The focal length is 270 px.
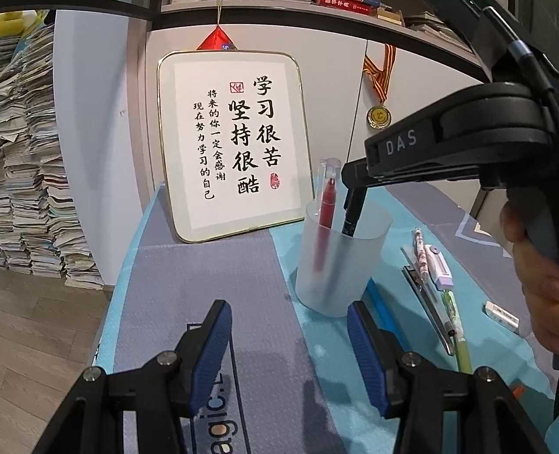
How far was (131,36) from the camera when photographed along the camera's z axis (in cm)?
40.7

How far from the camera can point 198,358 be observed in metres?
0.076

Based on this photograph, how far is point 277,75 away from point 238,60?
5.8cm

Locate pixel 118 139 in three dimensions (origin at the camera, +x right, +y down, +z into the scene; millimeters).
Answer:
(-379, -209, 524)

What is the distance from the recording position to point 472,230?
392 mm

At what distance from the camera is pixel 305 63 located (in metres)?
0.533

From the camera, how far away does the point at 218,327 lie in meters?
0.097

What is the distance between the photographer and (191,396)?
6.2 cm

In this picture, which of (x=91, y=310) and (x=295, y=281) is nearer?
(x=295, y=281)

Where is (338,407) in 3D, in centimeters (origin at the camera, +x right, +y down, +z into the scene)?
(4.2, 13.3, 16.3)

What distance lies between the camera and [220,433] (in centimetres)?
14.0

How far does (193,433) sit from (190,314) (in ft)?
0.364

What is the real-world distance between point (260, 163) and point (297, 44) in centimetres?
38.3

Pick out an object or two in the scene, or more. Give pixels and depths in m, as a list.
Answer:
- framed calligraphy board [231,145]: 0.313 m
- black pen [351,221]: 0.192 m
- red pen [326,216]: 0.191 m
- small eraser [501,315]: 0.223 m
- frosted plastic cup [334,265]: 0.205 m

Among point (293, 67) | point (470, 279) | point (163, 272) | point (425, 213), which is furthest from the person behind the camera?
point (425, 213)

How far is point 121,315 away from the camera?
0.212 metres

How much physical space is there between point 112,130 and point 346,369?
0.645 metres

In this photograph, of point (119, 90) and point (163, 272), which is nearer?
point (163, 272)
